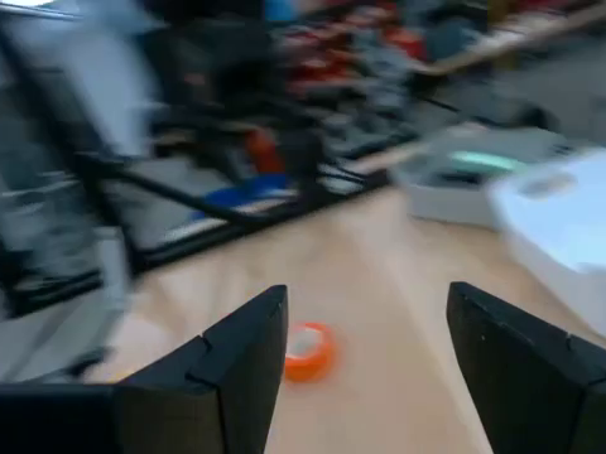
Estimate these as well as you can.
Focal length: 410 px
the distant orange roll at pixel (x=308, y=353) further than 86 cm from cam No
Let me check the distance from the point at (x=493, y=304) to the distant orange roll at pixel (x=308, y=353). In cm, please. 33.3 cm
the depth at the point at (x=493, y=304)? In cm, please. 8.6 cm
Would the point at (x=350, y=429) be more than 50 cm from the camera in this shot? No
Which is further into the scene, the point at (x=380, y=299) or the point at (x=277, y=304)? The point at (x=380, y=299)
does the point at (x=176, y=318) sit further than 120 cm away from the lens No
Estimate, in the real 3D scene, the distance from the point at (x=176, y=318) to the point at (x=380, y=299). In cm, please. 30.5 cm
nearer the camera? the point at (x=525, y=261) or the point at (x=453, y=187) The point at (x=525, y=261)
